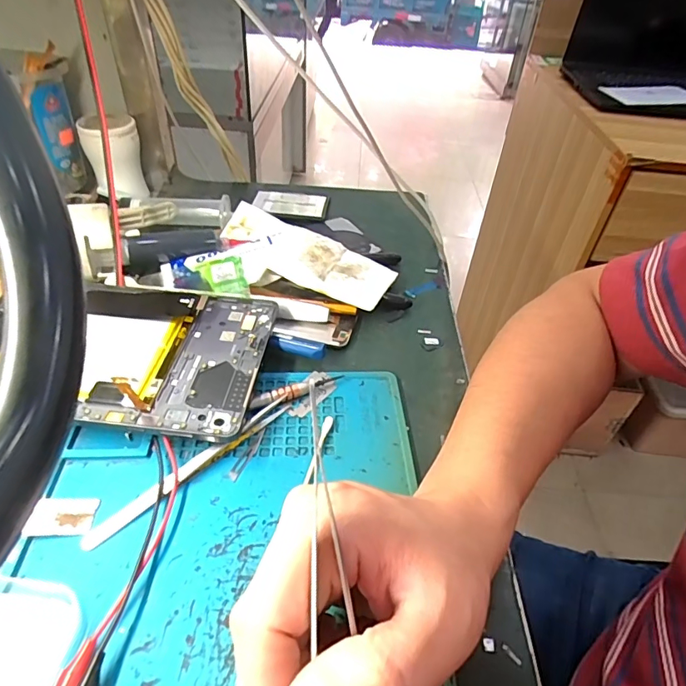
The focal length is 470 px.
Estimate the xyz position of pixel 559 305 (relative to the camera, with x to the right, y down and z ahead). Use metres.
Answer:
(0.147, -0.026, 0.321)

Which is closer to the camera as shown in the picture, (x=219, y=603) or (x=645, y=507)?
(x=219, y=603)

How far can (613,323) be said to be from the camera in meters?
0.313

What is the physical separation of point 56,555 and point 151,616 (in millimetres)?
61

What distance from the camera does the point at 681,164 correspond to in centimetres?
62.8

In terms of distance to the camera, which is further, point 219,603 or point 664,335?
point 664,335

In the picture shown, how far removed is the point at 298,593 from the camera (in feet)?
0.485

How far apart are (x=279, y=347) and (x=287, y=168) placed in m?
2.095

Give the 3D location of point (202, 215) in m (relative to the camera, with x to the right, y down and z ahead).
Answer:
(-0.142, -0.129, 0.477)

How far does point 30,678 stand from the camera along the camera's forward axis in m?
0.201

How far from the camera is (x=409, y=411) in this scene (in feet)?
1.054

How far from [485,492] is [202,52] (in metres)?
1.146

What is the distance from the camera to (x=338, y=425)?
1.011ft

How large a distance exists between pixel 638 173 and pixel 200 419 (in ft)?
2.124

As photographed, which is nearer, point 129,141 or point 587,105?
point 129,141

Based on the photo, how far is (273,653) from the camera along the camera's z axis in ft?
0.462

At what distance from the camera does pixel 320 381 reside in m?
0.334

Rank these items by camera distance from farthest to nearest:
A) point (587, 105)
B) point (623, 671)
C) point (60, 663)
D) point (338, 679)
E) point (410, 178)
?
1. point (410, 178)
2. point (587, 105)
3. point (623, 671)
4. point (60, 663)
5. point (338, 679)

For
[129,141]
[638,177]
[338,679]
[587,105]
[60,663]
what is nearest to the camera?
[338,679]

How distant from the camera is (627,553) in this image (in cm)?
102.5

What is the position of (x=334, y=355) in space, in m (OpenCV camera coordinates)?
(-0.007, 0.010, 0.354)

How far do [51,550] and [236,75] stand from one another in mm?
1058

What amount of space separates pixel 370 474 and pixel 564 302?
17.6 centimetres
